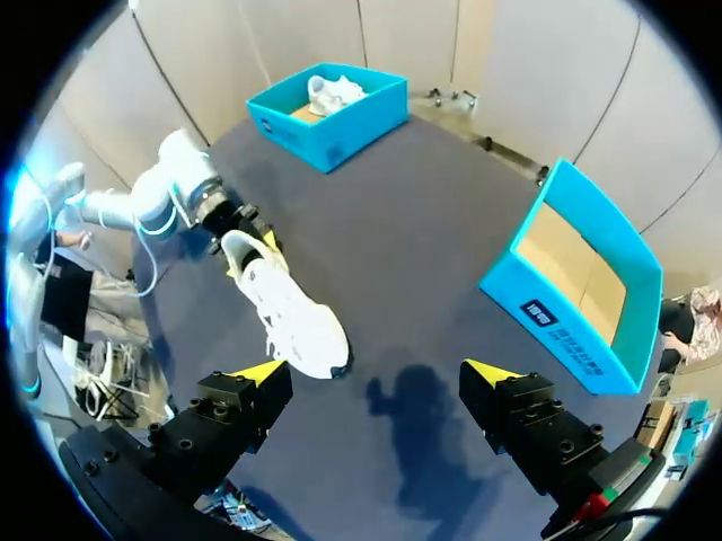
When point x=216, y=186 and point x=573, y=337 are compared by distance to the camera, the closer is point x=573, y=337.
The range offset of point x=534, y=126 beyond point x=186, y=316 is 0.674 metres.
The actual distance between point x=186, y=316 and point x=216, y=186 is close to 0.305 metres.
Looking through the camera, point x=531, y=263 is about 0.394 metres away.
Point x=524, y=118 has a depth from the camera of 1.088 metres.
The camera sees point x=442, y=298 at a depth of 0.393 metres.
